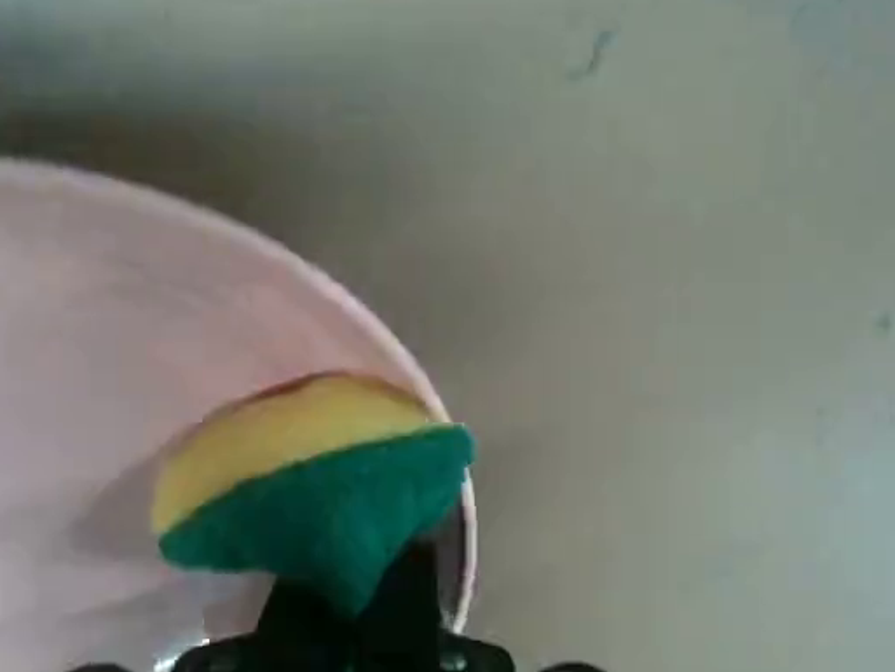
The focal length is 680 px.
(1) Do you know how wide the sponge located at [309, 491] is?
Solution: Best guess: 5.9 cm.
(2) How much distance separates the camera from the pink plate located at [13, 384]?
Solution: Around 13.2 cm.
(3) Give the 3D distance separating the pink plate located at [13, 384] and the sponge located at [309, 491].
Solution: approx 6.2 cm
